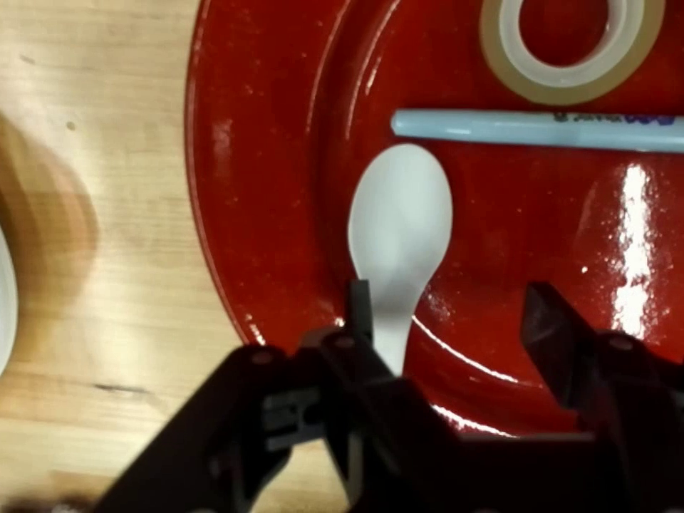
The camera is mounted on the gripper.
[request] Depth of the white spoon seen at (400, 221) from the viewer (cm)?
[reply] 16.9cm
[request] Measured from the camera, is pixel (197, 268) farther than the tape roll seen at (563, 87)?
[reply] yes
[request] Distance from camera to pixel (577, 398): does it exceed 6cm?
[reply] yes
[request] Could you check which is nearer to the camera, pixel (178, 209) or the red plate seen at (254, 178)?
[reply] the red plate seen at (254, 178)
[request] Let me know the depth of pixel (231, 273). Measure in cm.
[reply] 16.9cm
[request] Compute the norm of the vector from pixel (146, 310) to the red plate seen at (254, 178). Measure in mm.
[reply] 82mm
